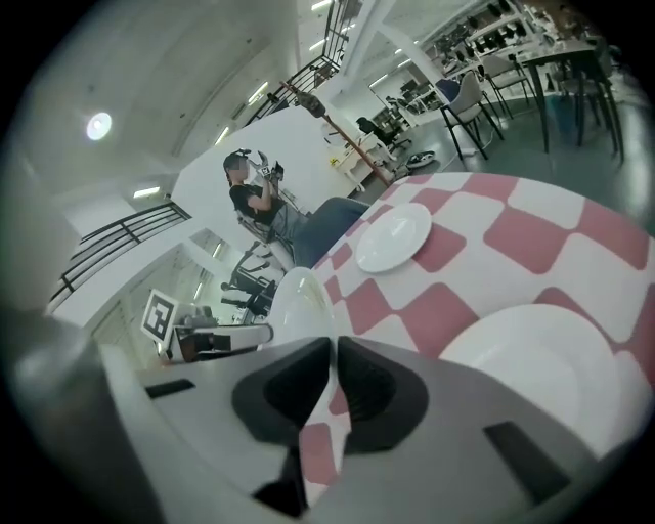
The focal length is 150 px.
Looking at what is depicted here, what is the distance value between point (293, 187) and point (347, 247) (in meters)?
3.208

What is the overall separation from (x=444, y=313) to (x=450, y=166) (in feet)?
6.788

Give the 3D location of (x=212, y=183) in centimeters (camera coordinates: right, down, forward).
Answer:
(-271.0, -173.1, 271.4)

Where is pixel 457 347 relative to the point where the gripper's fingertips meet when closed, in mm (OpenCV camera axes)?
(109, 18, -9)

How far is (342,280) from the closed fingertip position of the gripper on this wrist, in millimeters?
209

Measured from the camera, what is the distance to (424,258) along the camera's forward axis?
19.1 centimetres

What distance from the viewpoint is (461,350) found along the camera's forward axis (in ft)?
0.309

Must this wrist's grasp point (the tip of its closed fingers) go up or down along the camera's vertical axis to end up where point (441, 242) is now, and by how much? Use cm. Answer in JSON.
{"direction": "up", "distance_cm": 7.9}

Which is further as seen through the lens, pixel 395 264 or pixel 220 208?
pixel 220 208

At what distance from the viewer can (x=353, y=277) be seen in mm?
291

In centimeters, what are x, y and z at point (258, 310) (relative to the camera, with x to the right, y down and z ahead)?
(-114.1, 74.9, 214.6)

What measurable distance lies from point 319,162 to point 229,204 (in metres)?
2.197

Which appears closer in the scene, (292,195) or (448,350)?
(448,350)

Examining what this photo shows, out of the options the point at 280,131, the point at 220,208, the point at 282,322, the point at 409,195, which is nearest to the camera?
the point at 282,322

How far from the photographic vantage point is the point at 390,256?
0.807ft

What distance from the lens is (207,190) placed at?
2.754 metres

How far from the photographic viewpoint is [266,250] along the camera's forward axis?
3.267 meters

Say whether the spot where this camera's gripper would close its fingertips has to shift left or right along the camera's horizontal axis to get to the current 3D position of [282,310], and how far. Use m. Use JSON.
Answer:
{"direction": "left", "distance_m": 0.053}

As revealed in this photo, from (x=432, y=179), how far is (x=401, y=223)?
128 millimetres

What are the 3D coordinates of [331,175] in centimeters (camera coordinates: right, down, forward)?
(-6.0, -184.7, 308.1)

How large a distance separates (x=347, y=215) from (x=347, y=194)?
3.039 metres

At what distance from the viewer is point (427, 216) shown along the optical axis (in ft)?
0.721

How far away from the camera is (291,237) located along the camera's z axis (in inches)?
51.27

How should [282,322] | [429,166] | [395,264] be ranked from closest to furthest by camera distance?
[282,322] → [395,264] → [429,166]

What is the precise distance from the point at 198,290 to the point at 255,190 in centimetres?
507.9

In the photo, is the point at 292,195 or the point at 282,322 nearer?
the point at 282,322

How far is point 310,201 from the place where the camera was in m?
3.234
